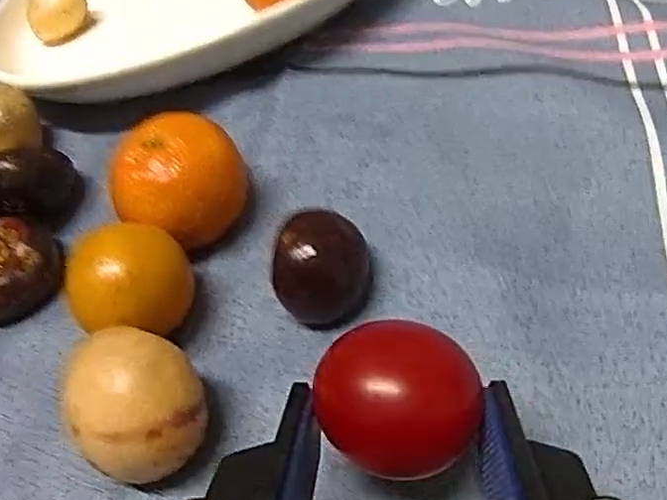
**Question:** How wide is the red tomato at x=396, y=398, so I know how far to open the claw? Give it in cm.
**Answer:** approximately 3.2 cm

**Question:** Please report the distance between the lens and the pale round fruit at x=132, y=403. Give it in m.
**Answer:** approximately 0.124 m

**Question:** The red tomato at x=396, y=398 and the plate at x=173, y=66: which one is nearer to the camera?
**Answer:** the red tomato

